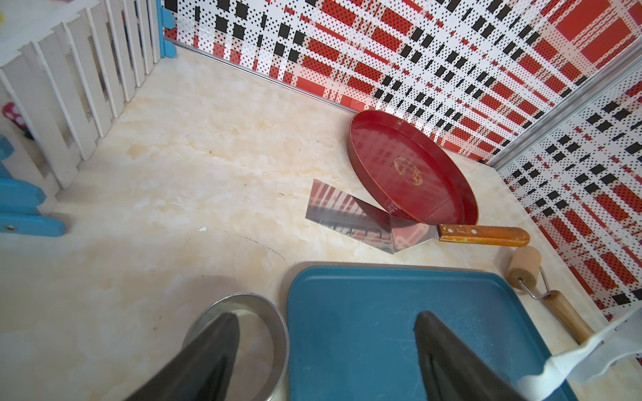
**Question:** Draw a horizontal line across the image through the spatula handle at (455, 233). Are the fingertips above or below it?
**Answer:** below

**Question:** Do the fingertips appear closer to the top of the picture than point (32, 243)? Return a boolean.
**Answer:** false

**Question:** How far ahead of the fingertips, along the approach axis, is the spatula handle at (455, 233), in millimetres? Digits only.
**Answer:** 193

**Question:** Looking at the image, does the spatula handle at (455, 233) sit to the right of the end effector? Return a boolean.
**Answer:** true

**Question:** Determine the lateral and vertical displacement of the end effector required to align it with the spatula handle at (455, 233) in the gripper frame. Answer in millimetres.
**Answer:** 180 right, 92 down

